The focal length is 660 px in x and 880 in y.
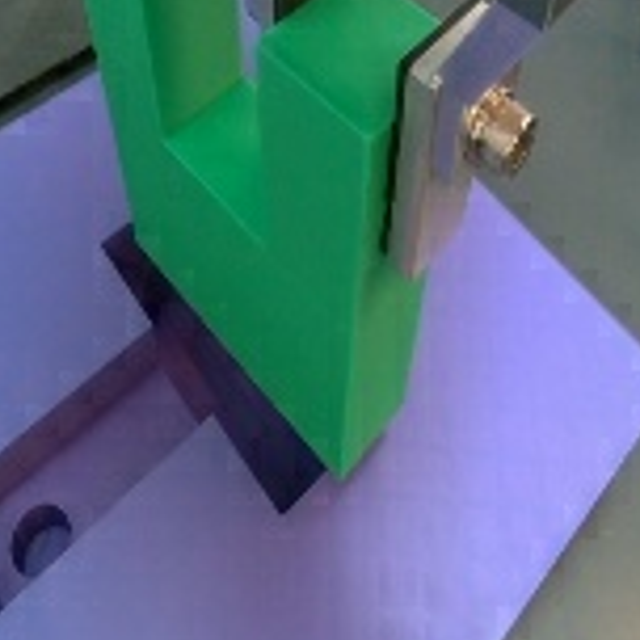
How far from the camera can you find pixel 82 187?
0.829 ft

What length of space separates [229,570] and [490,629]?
3.04 inches

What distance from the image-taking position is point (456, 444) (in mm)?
218

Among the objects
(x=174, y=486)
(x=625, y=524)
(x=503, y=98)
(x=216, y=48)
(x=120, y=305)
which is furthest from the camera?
(x=625, y=524)

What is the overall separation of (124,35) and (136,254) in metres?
0.095

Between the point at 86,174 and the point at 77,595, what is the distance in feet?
0.408

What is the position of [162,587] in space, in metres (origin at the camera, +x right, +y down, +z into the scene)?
(-0.046, 0.058, 0.190)

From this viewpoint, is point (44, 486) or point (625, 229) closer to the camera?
point (44, 486)

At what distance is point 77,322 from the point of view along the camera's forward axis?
0.743ft

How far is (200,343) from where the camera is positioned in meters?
0.239

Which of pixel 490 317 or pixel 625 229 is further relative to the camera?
pixel 625 229

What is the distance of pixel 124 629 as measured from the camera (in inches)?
7.27

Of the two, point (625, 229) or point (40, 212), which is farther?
point (625, 229)

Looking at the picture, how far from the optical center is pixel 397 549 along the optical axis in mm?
201

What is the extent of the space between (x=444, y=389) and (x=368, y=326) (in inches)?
3.12

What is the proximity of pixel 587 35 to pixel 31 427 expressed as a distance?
36.4 centimetres

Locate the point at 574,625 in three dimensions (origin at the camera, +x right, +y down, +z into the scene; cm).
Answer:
(9.6, 8.6, 24.9)

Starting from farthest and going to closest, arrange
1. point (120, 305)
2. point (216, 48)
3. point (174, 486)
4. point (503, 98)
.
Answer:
point (120, 305) > point (174, 486) > point (216, 48) > point (503, 98)

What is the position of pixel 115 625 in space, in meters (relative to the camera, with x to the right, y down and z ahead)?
(-0.057, 0.064, 0.185)

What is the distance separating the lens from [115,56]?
0.586ft

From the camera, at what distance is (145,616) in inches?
7.35

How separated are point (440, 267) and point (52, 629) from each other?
15.9 cm

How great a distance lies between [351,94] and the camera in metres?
0.122
